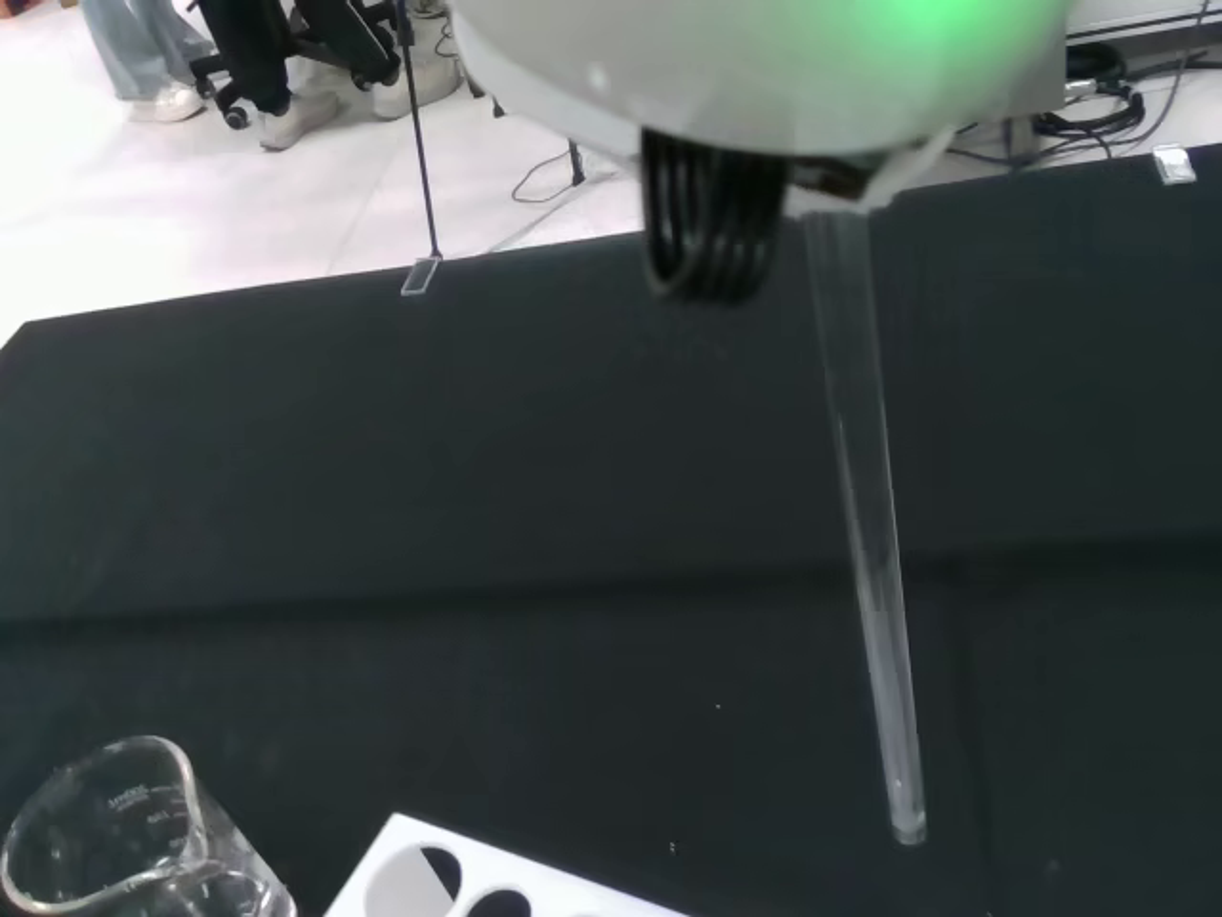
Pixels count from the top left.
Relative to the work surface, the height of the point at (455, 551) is 0.0 centimeters.
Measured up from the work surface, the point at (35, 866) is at 8.4 centimeters.
